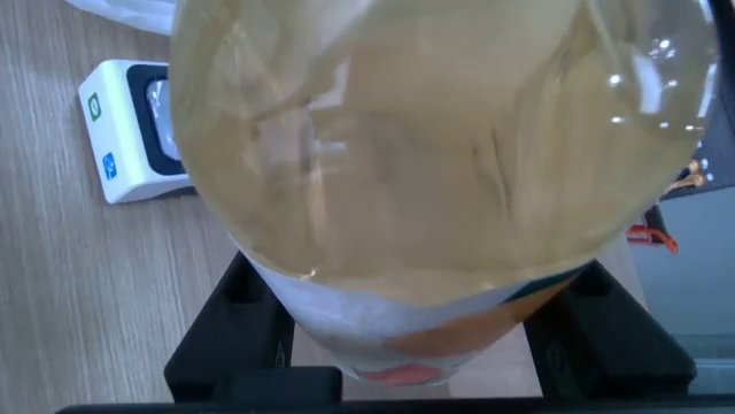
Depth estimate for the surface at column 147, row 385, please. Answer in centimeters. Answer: About 28.3 cm.
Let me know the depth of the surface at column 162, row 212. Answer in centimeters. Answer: About 32.1 cm.
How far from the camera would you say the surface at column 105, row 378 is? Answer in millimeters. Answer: About 265 mm.
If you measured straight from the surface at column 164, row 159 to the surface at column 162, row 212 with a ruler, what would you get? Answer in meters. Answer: About 0.075 m.
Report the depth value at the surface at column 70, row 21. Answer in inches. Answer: About 12.0 in.
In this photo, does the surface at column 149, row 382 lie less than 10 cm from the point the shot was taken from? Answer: No.
